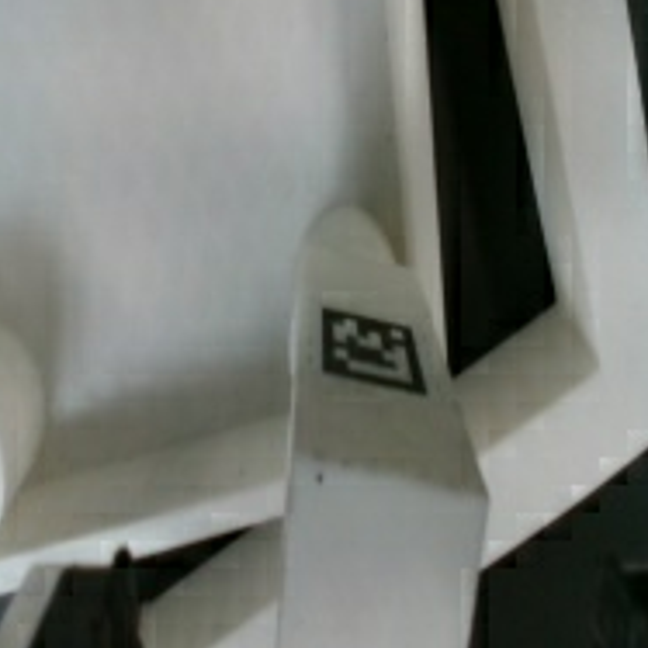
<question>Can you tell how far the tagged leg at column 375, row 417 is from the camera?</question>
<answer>roughly 9.2 cm</answer>
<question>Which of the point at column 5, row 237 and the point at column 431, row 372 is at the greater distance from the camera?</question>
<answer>the point at column 5, row 237</answer>
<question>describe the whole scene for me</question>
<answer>a pale, flat surface with a raised edge fills the upper left, and a white angular piece with a square printed marker rises from the bottom. white framing runs down the right side, with dark gaps showing through. part of a rounded white shape pokes in at the left edge, and the image is fairly blurry.</answer>
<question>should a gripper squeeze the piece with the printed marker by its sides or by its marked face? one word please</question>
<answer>sides</answer>
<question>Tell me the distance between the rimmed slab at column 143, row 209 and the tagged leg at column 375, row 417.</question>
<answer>roughly 10.0 cm</answer>
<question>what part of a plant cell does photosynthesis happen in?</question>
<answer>the chloroplasts</answer>
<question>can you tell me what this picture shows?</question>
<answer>it's a blurry close-up of a white block-like piece with a black and white square marker on it, in front of a pale flat surface with a raised rim.</answer>
